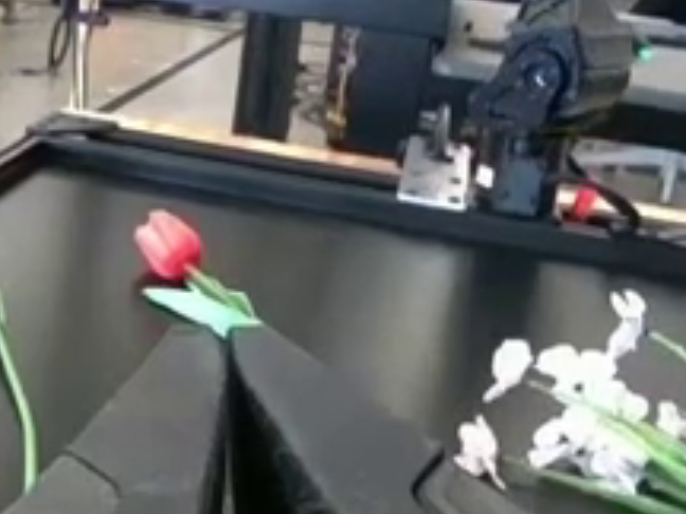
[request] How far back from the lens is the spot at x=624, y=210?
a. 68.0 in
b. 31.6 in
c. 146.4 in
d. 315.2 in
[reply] b
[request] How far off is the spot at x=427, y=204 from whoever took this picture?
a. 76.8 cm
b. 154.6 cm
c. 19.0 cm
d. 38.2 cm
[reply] a
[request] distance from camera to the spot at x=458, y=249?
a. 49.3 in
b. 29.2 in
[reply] b
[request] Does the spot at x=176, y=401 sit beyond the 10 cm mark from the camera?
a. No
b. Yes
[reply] a
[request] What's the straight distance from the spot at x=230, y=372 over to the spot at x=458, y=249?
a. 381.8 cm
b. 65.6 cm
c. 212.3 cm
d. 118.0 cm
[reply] b
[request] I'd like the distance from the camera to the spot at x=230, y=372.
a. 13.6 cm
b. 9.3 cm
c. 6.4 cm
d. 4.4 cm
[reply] b
